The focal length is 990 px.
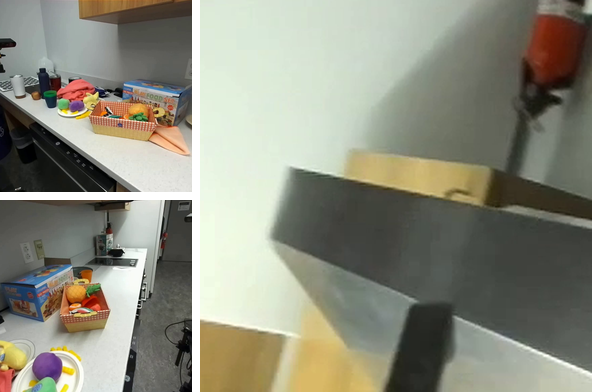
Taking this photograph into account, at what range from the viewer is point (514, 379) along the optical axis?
2.064 ft

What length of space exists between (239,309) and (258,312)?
1.23 inches

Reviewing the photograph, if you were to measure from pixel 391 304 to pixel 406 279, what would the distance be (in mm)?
50

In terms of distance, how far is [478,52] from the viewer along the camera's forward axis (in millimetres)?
1774

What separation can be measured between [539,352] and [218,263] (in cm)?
112.8

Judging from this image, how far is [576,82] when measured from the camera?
1.69 metres

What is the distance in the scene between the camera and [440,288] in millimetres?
678

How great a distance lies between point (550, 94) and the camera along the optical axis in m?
1.71

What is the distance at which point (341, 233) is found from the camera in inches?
33.67

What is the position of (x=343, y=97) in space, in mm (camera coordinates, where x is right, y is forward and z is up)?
(-85, 1692, 165)

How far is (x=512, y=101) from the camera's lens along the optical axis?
179.4cm

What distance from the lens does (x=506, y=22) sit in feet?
5.86

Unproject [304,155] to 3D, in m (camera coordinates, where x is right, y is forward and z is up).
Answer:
(-0.148, 1.675, 0.067)

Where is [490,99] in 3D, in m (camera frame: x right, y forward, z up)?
(0.172, 1.784, 0.176)

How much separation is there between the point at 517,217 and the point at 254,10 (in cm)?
110.3

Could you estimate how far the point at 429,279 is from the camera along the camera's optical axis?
2.285 ft
